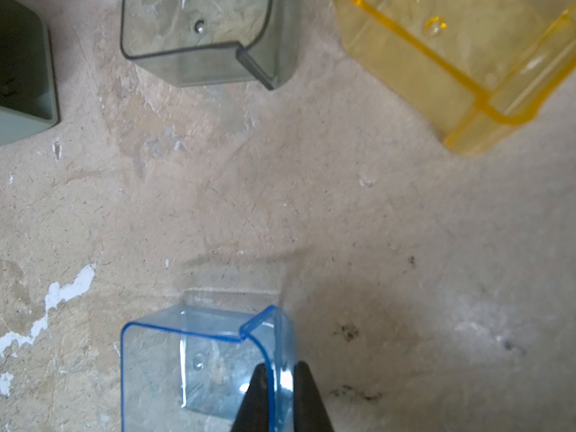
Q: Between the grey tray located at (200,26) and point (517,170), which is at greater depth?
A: the grey tray located at (200,26)
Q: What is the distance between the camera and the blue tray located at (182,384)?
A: ~12.1 centimetres
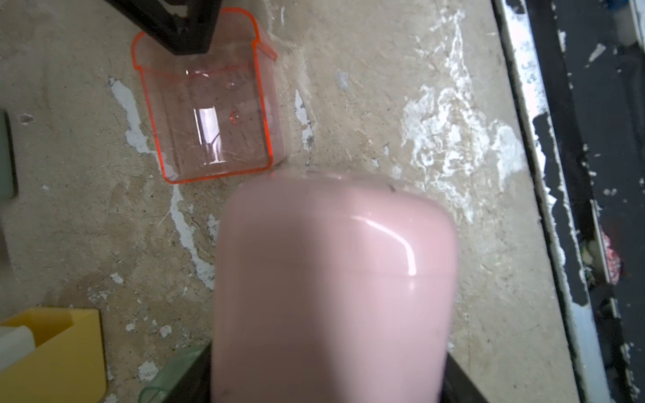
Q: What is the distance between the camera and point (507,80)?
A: ~12.7 centimetres
